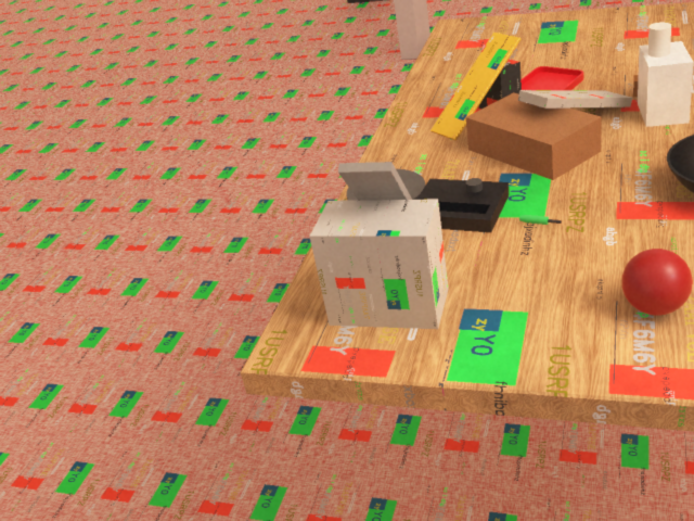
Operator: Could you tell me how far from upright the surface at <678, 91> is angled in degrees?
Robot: 0
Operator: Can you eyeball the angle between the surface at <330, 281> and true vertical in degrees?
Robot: 0
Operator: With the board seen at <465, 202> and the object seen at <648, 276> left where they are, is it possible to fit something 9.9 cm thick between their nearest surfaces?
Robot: Yes.
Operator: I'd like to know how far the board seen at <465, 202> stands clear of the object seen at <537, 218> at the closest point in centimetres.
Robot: 2.4
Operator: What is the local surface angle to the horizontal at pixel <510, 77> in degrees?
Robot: 90
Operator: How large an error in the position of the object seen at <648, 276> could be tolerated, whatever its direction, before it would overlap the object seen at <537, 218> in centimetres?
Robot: 13.3
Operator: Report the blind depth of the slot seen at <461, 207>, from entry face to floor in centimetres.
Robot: 1.0
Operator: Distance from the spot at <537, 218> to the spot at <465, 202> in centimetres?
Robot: 7.9
